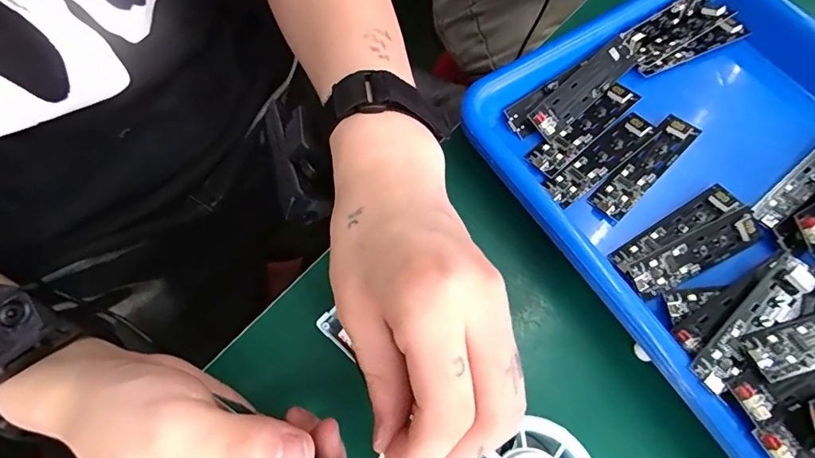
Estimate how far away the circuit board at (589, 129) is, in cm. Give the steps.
Endpoints: (535, 168), (631, 91)
Physical size ≈ 8.1 cm
Size in pixels = √((631 − 535)² + (168 − 91)²) = 123 px
Focal length ≈ 460 px
Depth = focal length × physical size ÷ size in pixels = 460 × 8.1 ÷ 123 = 30.3 cm
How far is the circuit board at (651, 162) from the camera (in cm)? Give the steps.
Endpoints: (685, 122), (601, 211)
Physical size ≈ 7.8 cm
Size in pixels = √((685 − 601)² + (211 − 122)²) = 122 px
Depth = focal length × physical size ÷ size in pixels = 460 × 7.8 ÷ 122 = 29.4 cm
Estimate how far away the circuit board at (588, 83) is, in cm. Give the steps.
Endpoints: (537, 129), (627, 46)
Physical size ≈ 8.3 cm
Size in pixels = √((627 − 537)² + (129 − 46)²) = 122 px
Depth = focal length × physical size ÷ size in pixels = 460 × 8.3 ÷ 122 = 31.3 cm
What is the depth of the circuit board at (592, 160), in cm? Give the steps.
Endpoints: (553, 199), (646, 120)
Physical size ≈ 7.8 cm
Size in pixels = √((646 − 553)² + (199 − 120)²) = 122 px
Depth = focal length × physical size ÷ size in pixels = 460 × 7.8 ÷ 122 = 29.4 cm
